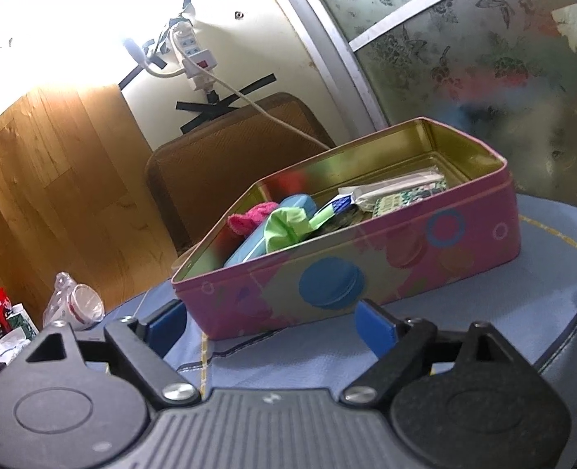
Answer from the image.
Operator: How far apart are the spot at (503, 348) and the green cloth at (286, 223) in real space, point to point, in cm? Number only.
Robot: 23.4
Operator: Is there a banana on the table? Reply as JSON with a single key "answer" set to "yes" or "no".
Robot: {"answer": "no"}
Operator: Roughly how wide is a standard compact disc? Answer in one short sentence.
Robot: A standard compact disc is 12 cm across.
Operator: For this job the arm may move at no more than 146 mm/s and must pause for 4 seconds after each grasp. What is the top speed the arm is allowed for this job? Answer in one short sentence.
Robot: The arm may move at up to 146 mm/s.
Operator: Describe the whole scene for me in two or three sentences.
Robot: An open pink container decorated with circles sits on a blue-covered table, holding a mix of items such as a fuzzy pink thing, something green and crumpled, and some packets. Behind it are a brown chair back, a wooden panel, a white wall with cables and a frosted window with a pattern. Dark gripper fingers reach in from the bottom of the view.
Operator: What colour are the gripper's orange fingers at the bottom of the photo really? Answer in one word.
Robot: Black
